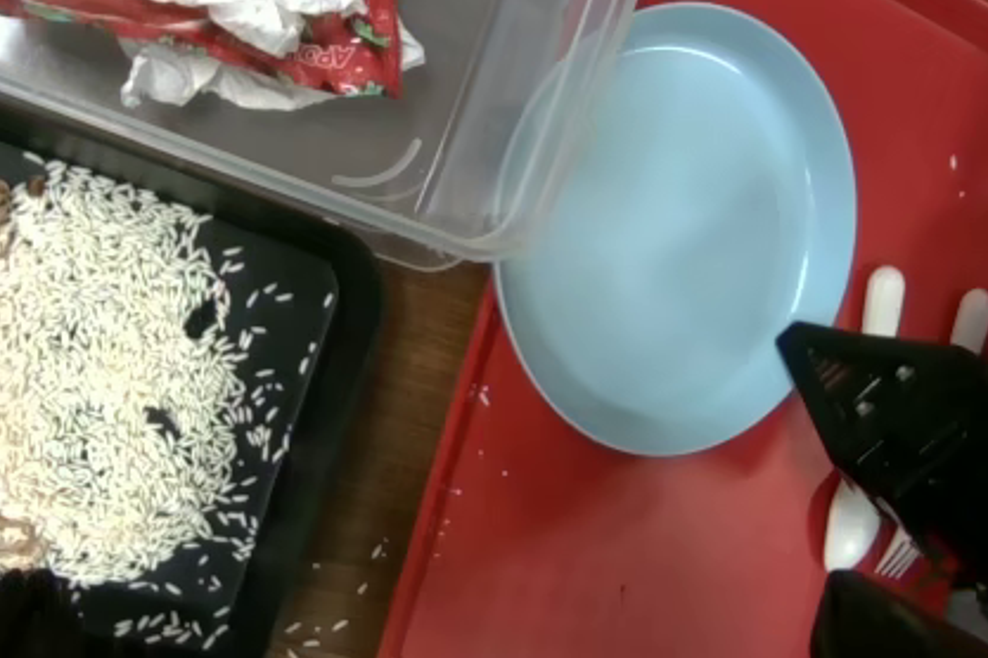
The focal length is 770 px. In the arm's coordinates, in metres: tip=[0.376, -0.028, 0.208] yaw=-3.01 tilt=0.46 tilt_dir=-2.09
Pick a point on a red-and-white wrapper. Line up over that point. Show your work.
Red-and-white wrapper: pixel (366, 57)
Spot straight below the gripper: (287, 373)
Offset right in the picture ≈ 0.027 m
Offset up in the picture ≈ 0.117 m
Picture right, in the arm's axes = (cos(yaw), sin(yaw)) = (cos(-3.01), sin(-3.01)) = (-0.991, -0.131)
Picture up, in the arm's axes = (-sin(yaw), cos(yaw)) = (0.131, -0.991)
Move = offset right × picture right + offset up × picture up = 0.027 × (-0.991, -0.131) + 0.117 × (0.131, -0.991) = (-0.011, -0.119) m
New position = tip + move = (0.376, -0.028) + (-0.011, -0.119) = (0.365, -0.147) m
Distance to move = √((-0.011)² + (-0.119)²) = 0.120 m
Lined up before the move (within 0.02 m)? 0.120 ≥ 0.02, so no
